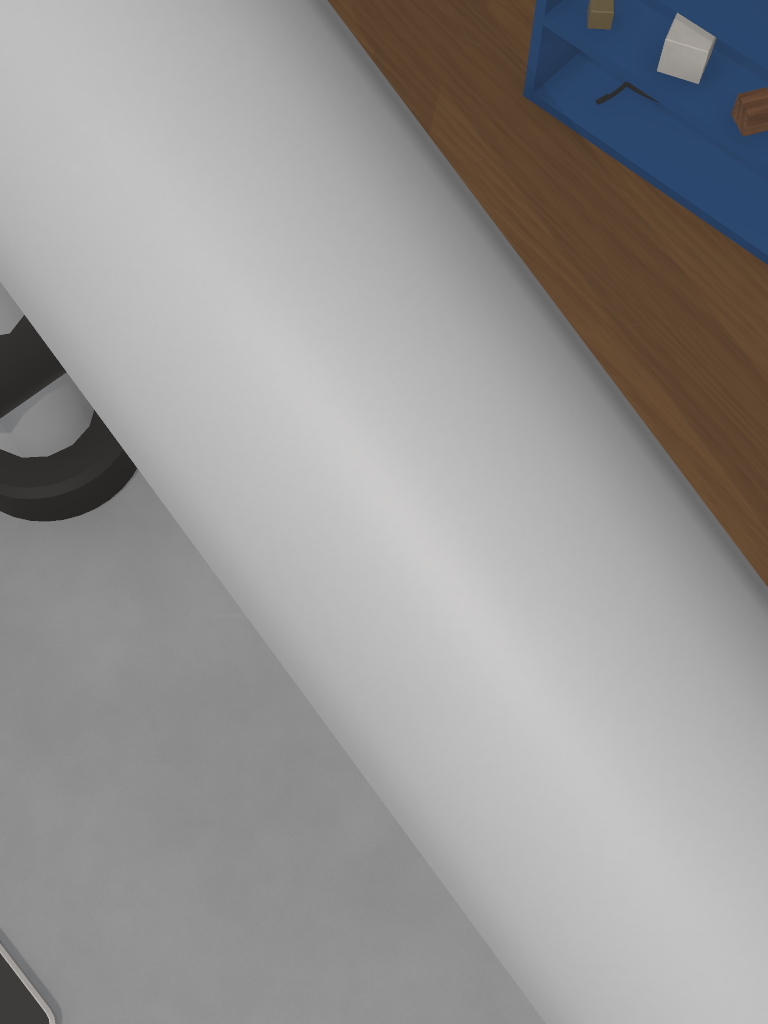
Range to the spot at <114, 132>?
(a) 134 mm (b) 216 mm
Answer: (a)
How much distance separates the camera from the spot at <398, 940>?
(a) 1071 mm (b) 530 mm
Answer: (b)
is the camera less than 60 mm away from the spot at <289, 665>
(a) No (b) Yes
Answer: (a)
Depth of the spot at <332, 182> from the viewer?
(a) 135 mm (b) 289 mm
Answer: (a)
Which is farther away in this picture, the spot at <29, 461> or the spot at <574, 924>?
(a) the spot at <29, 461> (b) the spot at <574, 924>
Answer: (a)
